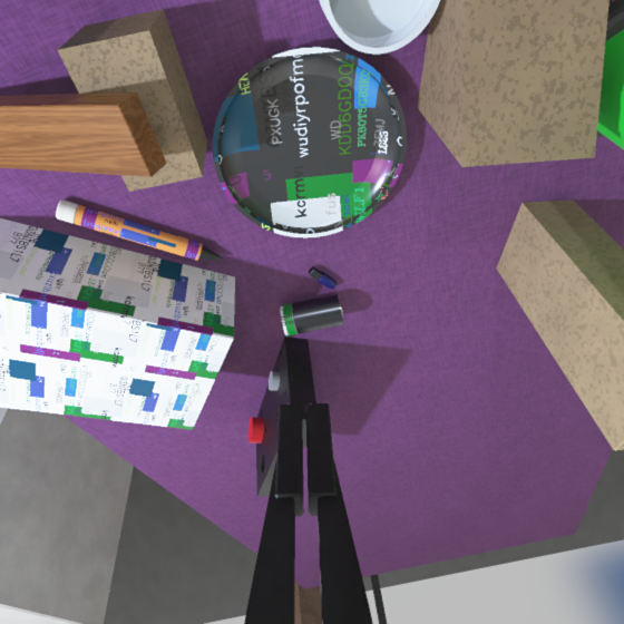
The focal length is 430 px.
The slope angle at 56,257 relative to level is 90 degrees.
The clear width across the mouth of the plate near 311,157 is 14.0 cm.
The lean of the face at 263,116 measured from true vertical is 90 degrees.
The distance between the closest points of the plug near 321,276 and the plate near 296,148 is 4.4 cm.
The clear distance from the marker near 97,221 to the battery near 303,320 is 7.9 cm.
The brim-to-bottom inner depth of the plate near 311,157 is 1.3 cm.
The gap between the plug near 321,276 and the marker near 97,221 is 8.3 cm.
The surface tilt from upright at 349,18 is 90 degrees.
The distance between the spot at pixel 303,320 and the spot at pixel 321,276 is 4.7 cm.
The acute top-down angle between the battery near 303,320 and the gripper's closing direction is 10 degrees.
